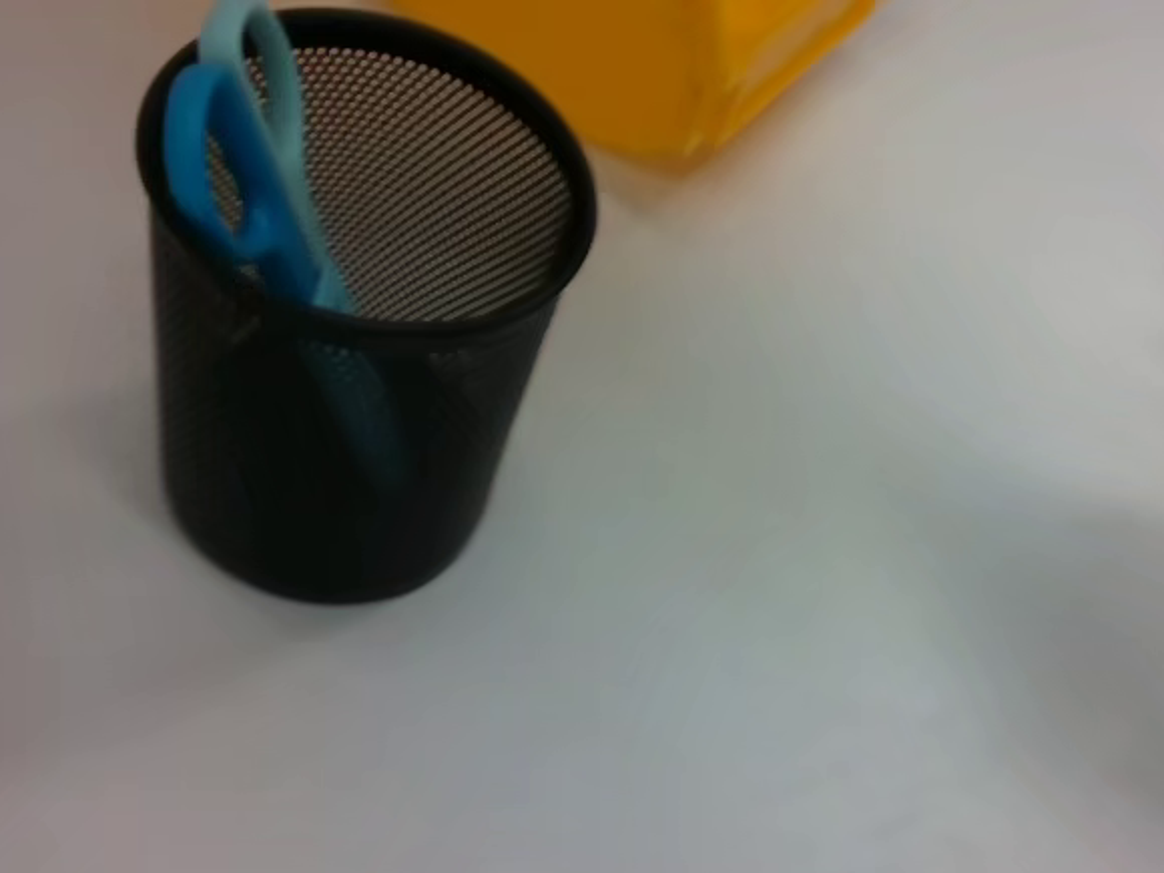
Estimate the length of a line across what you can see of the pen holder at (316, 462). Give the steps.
True span ≈ 8.1 cm
Opposite edges: (155, 320), (565, 287)
Span in pixels = √((565 - 155)² + (320 - 287)²) = 411 px
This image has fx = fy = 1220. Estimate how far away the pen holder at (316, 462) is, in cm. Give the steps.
Distance from the camera = focal length × true span / span in pixels = 1220 × 8.1 / 411 = 24.0 cm
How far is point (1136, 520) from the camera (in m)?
0.374
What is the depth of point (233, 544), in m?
0.275
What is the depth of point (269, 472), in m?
0.252
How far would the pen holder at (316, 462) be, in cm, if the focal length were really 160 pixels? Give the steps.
Distance from the camera = focal length × true span / span in pixels = 160 × 8.1 / 411 = 3.2 cm
